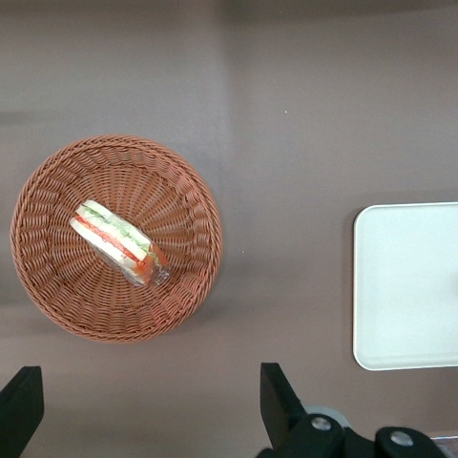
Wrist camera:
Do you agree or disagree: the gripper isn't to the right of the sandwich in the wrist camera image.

Disagree

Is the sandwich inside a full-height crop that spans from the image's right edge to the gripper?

No

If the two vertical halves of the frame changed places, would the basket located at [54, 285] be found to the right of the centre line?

Yes

